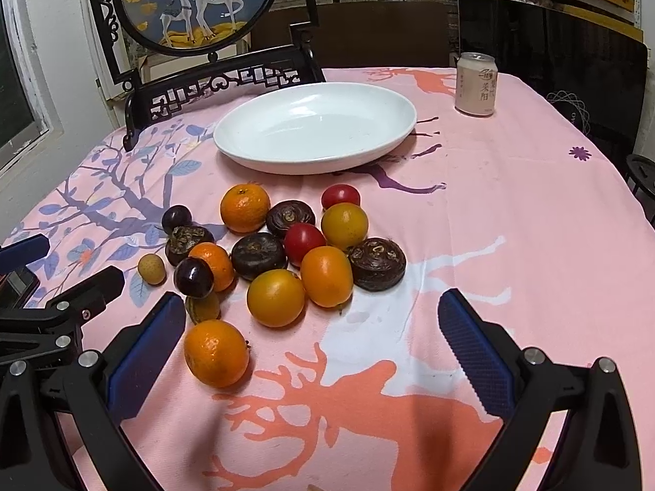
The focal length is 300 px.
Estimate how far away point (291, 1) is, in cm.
106.8
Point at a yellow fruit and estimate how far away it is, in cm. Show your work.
Pixel: (274, 295)
Opposite edges: (263, 272), (288, 323)
Apparent span = sqrt((288 - 263)**2 + (323 - 272)**2) = 57 px
True span ~ 3.5 cm
Distance from the camera = focal length * true span / apparent span = 300 * 3.5 / 57 = 18.4 cm
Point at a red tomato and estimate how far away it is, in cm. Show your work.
Pixel: (302, 237)
Opposite edges: (286, 252), (317, 228)
Apparent span = sqrt((317 - 286)**2 + (252 - 228)**2) = 39 px
True span ~ 2.9 cm
Distance from the camera = focal length * true span / apparent span = 300 * 2.9 / 39 = 22.3 cm
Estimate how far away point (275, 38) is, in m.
1.136
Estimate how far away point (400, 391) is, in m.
0.143
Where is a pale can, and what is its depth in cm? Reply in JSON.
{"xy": [478, 72], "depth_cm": 35.5}
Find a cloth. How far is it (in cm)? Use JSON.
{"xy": [357, 408], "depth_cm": 13.9}
